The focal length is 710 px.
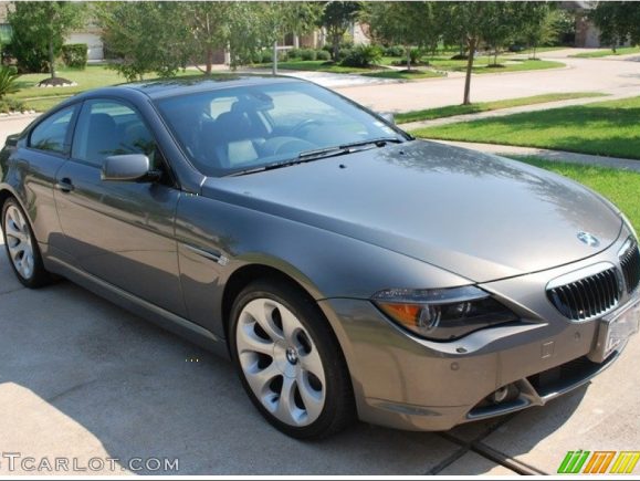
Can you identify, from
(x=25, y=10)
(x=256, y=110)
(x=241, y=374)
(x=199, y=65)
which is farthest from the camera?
(x=25, y=10)

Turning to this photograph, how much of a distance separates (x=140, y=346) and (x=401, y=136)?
6.86 ft

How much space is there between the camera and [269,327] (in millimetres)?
3228

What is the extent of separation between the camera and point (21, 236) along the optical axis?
540 centimetres

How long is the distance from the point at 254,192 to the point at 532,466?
1.75 m

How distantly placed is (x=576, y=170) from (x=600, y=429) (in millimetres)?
5709

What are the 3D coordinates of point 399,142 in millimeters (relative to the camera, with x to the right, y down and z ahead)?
(496, -613, 4429)

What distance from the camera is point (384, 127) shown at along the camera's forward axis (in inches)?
182

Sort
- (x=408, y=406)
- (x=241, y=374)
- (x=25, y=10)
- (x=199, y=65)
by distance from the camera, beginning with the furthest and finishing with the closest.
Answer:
(x=25, y=10), (x=199, y=65), (x=241, y=374), (x=408, y=406)

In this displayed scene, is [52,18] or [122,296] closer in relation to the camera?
[122,296]

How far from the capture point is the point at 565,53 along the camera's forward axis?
51.8 meters

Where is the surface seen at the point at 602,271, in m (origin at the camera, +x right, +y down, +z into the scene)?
(1.20, 0.13, 3.02)

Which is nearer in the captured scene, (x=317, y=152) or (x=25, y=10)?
(x=317, y=152)

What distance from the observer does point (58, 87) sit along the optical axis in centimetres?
2636

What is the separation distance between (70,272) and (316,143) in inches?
77.2

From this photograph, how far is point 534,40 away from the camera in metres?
17.6

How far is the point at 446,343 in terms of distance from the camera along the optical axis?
2696mm

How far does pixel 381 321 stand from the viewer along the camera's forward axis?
2.74 metres

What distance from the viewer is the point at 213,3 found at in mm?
8931

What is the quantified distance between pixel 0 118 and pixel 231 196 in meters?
16.5

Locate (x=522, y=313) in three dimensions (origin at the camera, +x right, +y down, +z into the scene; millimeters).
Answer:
(777, 280, 2735)

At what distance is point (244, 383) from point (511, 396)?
128 centimetres

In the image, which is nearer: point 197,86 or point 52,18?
point 197,86
